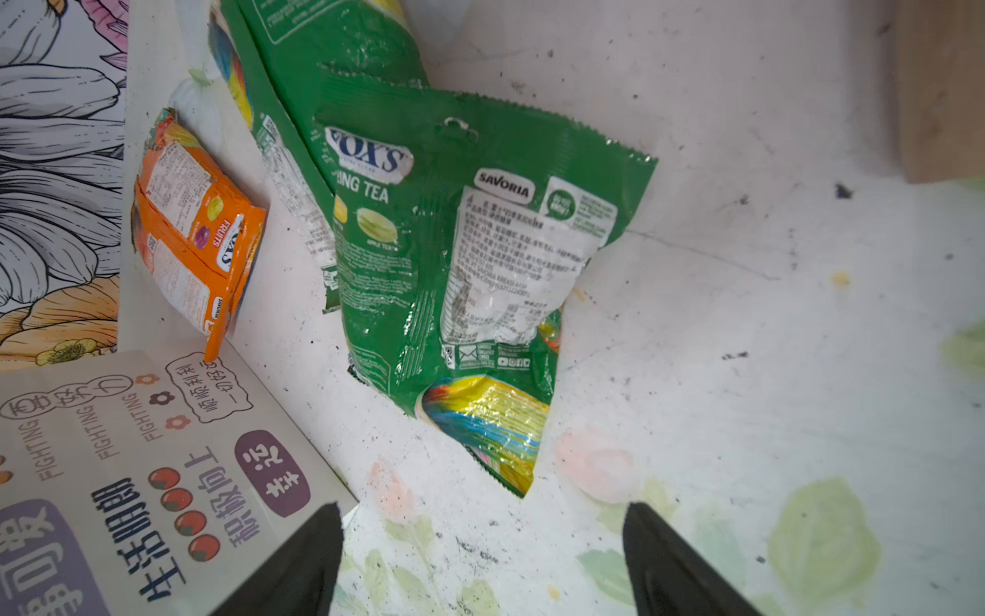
Operator: At a constant speed, which of the orange packet at pixel [196, 221] or the green packet at pixel [484, 193] would the camera reach sooner if heading straight for it?
Robot: The green packet
Operator: To check whether a tray fits between them, you run a ruler from the green packet at pixel [484, 193] toward the orange packet at pixel [196, 221]. Which way in the picture does it point, right or left?
Robot: Left
Operator: Is the orange packet at pixel [196, 221] in the direction the gripper goes when it moves left in the camera image?
Robot: Yes
